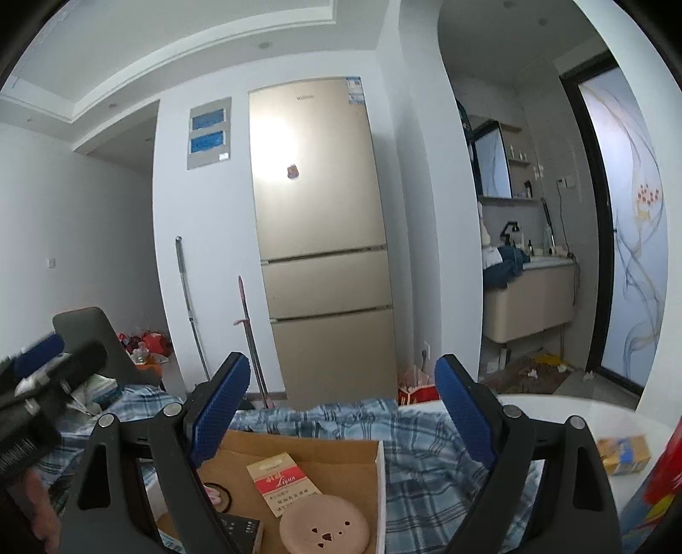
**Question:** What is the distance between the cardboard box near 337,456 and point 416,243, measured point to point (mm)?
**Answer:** 1310

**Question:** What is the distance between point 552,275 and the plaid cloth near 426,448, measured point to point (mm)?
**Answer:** 1437

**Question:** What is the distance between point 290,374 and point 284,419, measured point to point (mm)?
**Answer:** 819

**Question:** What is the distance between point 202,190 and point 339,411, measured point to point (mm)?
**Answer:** 1638

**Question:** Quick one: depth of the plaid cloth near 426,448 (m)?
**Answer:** 0.259

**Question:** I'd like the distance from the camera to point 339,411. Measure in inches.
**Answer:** 14.3

